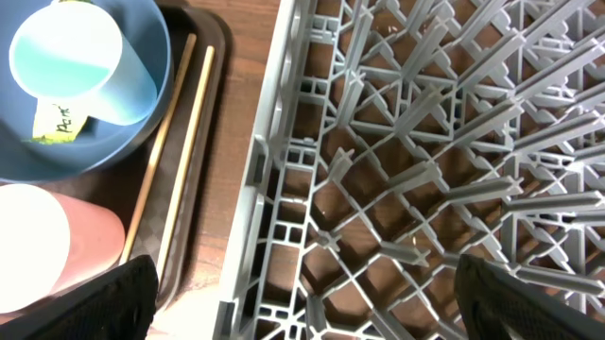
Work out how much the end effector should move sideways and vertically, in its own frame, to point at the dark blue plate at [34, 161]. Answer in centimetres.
23.8 centimetres to the left, then 3.6 centimetres down.
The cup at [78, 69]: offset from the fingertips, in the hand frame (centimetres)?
19.0 centimetres to the left, then 4.1 centimetres up, then 19.8 centimetres forward.
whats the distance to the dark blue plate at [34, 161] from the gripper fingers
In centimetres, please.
29.8 centimetres.
